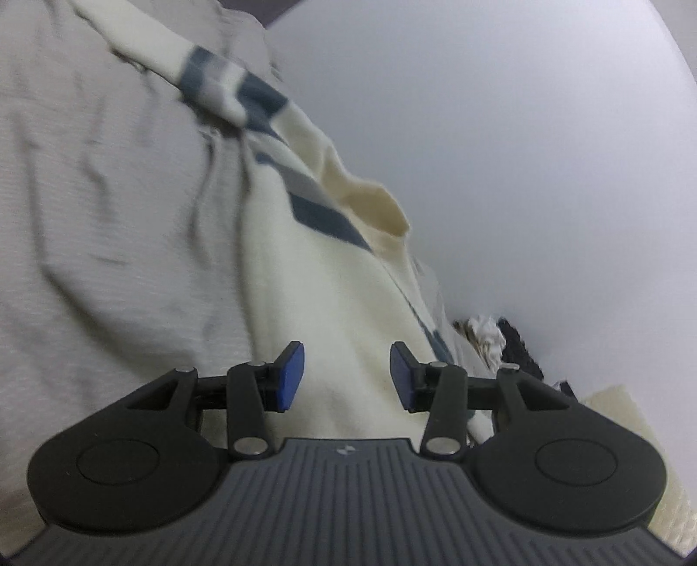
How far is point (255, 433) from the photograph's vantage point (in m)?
0.064

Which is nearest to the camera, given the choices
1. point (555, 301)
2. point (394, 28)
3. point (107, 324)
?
point (107, 324)

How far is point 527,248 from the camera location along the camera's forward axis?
1247 mm

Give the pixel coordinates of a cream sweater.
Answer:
(331, 270)

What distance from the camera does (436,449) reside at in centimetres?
5.9

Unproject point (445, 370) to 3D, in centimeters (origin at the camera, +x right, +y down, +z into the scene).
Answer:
(3.1, 3.0, 9.8)

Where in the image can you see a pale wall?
(523, 153)

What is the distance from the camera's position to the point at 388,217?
533mm

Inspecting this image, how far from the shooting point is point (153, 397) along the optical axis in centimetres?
7.6

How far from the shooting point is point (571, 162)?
3.532 ft

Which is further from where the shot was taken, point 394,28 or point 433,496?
point 394,28

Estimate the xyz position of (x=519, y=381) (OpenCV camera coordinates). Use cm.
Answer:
(5.1, 3.2, 8.4)

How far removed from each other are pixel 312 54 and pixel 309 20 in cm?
17.1

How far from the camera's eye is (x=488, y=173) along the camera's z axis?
1.165 m

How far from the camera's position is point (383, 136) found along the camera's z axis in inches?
46.34

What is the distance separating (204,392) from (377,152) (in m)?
1.236

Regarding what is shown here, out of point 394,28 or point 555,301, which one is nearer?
point 394,28

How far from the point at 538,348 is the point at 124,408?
171.5 cm

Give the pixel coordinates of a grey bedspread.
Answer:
(96, 209)

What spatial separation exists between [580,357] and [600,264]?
527 mm
